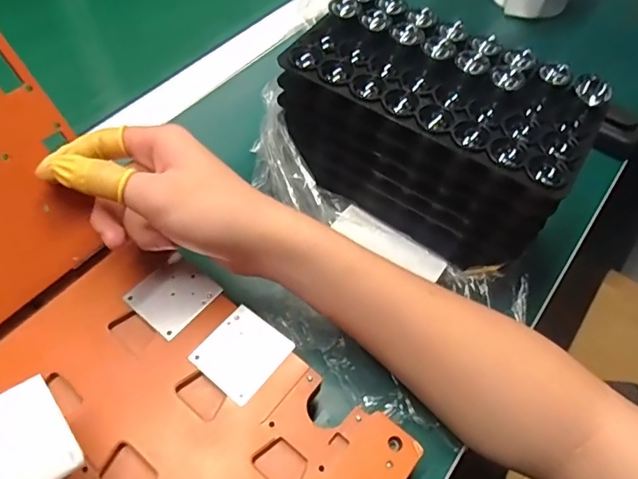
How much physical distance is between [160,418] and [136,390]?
2.3 cm

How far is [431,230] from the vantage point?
36.5 centimetres

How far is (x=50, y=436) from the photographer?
22.9 centimetres

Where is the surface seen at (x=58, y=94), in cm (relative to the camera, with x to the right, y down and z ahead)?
(-44.9, -24.9, 86.7)

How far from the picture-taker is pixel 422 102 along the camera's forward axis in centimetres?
31.0

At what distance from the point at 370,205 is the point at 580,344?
629mm

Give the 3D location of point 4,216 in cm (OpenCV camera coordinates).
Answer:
(-17.9, -1.3, 28.6)

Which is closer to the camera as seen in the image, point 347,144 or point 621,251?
point 347,144

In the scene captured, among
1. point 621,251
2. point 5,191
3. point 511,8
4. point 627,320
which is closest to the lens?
point 5,191

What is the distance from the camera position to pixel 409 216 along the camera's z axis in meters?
0.37

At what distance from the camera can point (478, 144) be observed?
0.30 meters

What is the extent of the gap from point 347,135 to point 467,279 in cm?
13.2

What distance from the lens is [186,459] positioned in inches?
10.72

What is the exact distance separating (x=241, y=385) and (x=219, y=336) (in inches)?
1.34

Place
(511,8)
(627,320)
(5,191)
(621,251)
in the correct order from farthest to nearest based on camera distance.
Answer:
(621,251) → (627,320) → (511,8) → (5,191)

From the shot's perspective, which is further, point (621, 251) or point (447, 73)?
point (621, 251)

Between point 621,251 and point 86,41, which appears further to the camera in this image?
point 621,251

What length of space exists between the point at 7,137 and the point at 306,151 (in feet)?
0.61

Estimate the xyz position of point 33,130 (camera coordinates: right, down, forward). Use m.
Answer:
(-0.164, -0.063, 0.290)

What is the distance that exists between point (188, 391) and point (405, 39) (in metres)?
0.26

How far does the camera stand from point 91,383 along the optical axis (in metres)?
0.29

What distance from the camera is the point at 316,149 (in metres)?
0.36

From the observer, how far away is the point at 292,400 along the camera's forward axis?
293 mm
